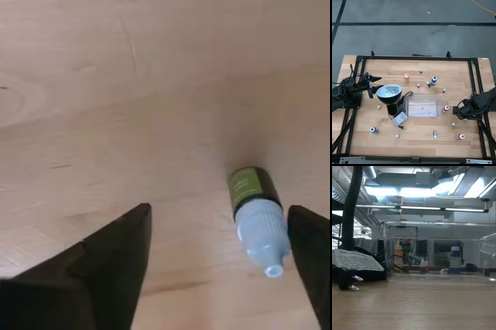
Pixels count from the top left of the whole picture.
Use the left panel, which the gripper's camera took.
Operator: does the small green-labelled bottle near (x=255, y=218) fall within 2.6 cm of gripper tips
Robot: Yes.
